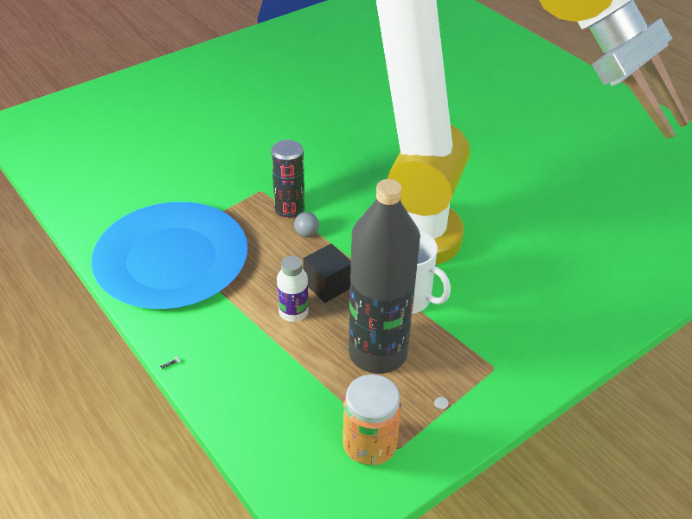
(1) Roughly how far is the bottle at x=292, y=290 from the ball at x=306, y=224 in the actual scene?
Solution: Around 19 cm.
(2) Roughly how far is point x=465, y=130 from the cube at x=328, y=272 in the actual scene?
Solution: Around 53 cm.
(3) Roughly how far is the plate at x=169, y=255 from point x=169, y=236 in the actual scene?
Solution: Around 5 cm.
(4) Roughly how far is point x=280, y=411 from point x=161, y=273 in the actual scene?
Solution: Around 33 cm.
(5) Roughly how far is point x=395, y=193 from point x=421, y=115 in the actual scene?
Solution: Around 23 cm.
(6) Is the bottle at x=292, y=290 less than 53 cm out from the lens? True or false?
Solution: false
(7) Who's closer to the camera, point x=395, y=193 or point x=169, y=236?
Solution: The nearer one is point x=395, y=193.
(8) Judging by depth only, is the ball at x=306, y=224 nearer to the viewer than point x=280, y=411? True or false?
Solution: false
